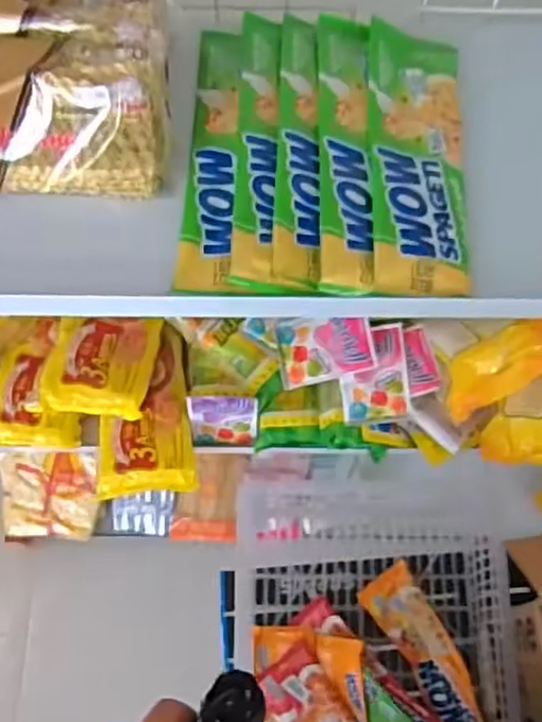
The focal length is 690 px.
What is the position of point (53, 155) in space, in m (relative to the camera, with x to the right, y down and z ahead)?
(-0.162, -0.152, 0.539)

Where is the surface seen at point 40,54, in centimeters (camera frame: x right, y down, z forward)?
(-16.2, -21.5, 51.6)

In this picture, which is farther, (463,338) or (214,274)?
(463,338)

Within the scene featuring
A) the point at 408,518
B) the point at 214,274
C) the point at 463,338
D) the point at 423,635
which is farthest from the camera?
the point at 408,518

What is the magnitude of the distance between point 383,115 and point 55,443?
502mm

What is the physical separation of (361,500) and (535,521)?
11.60 inches

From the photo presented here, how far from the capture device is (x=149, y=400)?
798 millimetres

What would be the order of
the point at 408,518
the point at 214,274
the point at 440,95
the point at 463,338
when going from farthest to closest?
1. the point at 408,518
2. the point at 463,338
3. the point at 440,95
4. the point at 214,274

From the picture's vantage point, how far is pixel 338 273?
0.504m

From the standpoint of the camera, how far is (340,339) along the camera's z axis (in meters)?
0.780

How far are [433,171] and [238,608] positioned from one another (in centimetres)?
51.1

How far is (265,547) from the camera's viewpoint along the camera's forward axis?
912mm

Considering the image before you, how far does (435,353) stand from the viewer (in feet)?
2.533

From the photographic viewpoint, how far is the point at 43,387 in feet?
2.525

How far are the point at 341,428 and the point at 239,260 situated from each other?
324 millimetres

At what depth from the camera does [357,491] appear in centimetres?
120.1

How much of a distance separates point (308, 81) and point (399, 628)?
65.1 centimetres

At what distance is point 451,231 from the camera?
53.5cm

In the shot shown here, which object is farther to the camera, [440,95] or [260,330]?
[260,330]

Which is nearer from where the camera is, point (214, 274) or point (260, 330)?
point (214, 274)

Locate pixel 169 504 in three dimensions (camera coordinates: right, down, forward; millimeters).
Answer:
(-173, 251, 1182)

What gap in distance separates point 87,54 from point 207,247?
156mm

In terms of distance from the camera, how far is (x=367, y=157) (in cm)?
55.5
